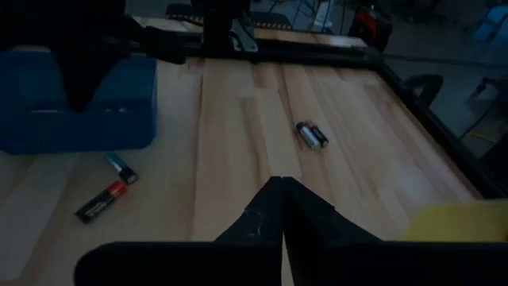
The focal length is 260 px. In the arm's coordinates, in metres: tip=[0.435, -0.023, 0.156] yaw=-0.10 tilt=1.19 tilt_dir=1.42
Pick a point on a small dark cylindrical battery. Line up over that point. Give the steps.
Small dark cylindrical battery: pixel (101, 202)
Spot straight below the gripper: below the image
Gap right in the image ≈ -0.151 m
Gap up in the image ≈ 0.083 m
Image right, in the arm's axes = (cos(yaw), sin(yaw)) = (cos(-0.10), sin(-0.10)) = (0.995, -0.100)
Image up, in the arm's axes = (-sin(yaw), cos(yaw)) = (0.100, 0.995)
Move = gap right * image right + gap up * image up = -0.151 * (0.995, -0.100) + 0.083 * (0.100, 0.995) = (-0.142, 0.098) m
Target = tip + move = (0.435, -0.023) + (-0.142, 0.098) = (0.293, 0.075) m
Length of the move = sqrt((-0.142)^2 + 0.098^2) = 0.173 m
Lined up already (within 0.02 m)? 0.173 >= 0.02, so no
